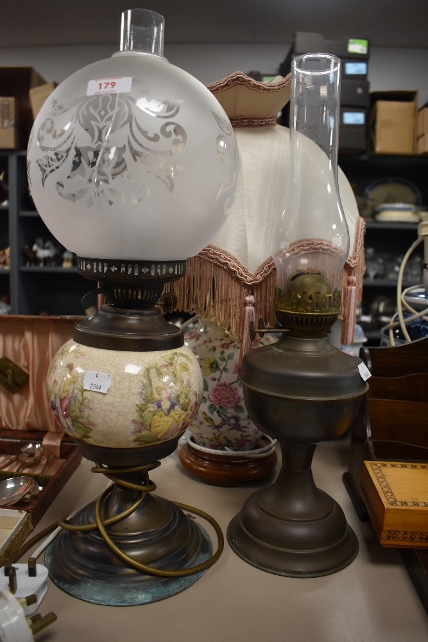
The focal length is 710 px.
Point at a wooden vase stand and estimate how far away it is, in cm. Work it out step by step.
Location: (229, 463)
Opposite edges: (181, 463), (275, 463)
Apparent size = 275 - 181 = 94 px
Real size ≈ 14.9 cm
Distance = focal length · real size / apparent size = 710 · 14.9 / 94 = 112.5 cm
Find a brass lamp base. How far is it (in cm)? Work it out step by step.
Location: (298, 421)
Opposite edges: (291, 575), (302, 336)
Apparent size = √((302 - 291)² + (575 - 336)²) = 239 px
Real size ≈ 31.9 cm
Distance = focal length · real size / apparent size = 710 · 31.9 / 239 = 94.8 cm
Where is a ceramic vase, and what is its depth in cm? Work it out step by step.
Location: (221, 391)
Opposite edges: (209, 320), (230, 450)
Apparent size = √((230 - 209)² + (450 - 320)²) = 132 px
Real size ≈ 20.8 cm
Distance = focal length · real size / apparent size = 710 · 20.8 / 132 = 111.9 cm
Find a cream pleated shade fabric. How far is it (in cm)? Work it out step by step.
Location: (258, 217)
Opposite edges: (241, 338), (262, 84)
Apparent size = √((262 - 241)² + (338 - 84)²) = 255 px
Real size ≈ 37.4 cm
Distance = focal length · real size / apparent size = 710 · 37.4 / 255 = 104.1 cm
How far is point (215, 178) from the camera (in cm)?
84.7
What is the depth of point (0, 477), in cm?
104.3
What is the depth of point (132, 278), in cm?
87.3
